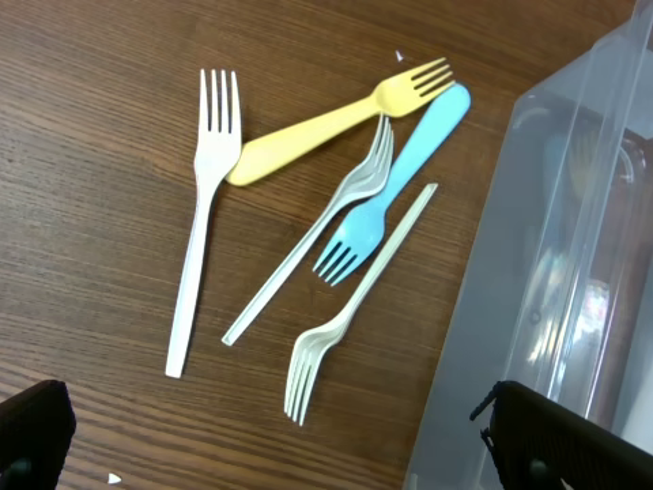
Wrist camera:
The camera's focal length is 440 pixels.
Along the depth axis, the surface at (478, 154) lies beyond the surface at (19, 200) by 84mm.
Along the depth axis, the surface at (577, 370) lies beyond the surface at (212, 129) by 61mm.
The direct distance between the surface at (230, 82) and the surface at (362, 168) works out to 95mm.
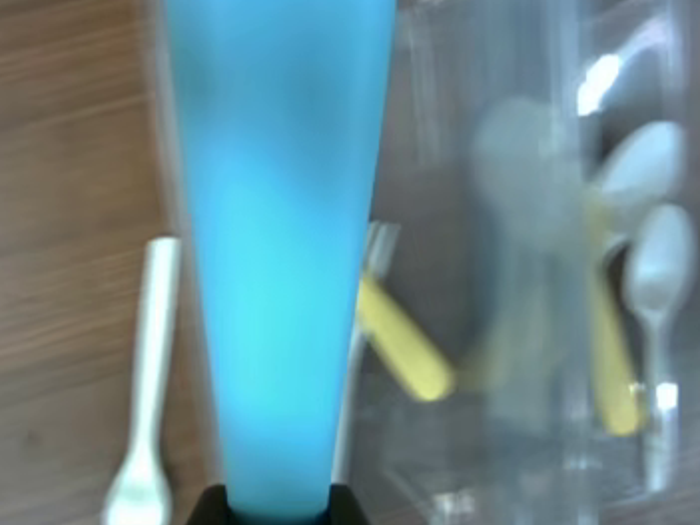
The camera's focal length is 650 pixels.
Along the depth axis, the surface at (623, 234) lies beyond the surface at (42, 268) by 66mm.
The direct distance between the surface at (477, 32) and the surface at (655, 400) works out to 222mm.
